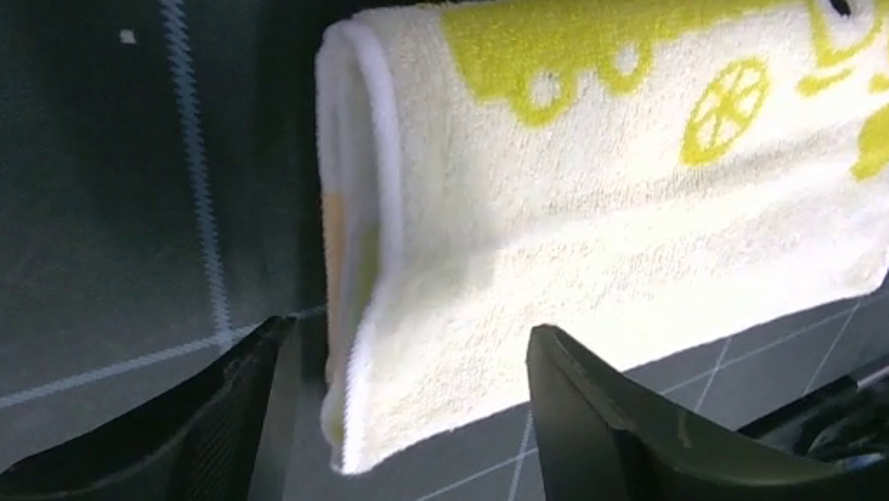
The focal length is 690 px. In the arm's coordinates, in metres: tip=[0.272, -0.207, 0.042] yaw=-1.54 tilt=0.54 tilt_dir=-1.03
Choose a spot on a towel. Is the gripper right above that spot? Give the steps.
Towel: pixel (658, 170)
Where the gripper would land: (404, 325)
Error right in the image ≈ 0.071 m
Error up in the image ≈ 0.021 m
Image right, in the arm's axes = (cos(yaw), sin(yaw)) = (cos(-1.54), sin(-1.54)) = (0.031, -1.000)
Image up, in the arm's axes = (-sin(yaw), cos(yaw)) = (1.000, 0.031)
Move = error right * image right + error up * image up = 0.071 * (0.031, -1.000) + 0.021 * (1.000, 0.031) = (0.023, -0.070) m
Target = tip + move = (0.272, -0.207) + (0.023, -0.070) = (0.295, -0.277) m
Length of the move = sqrt(0.023^2 + (-0.070)^2) = 0.074 m
Lined up (within 0.02 m)? 0.074 >= 0.02, so no
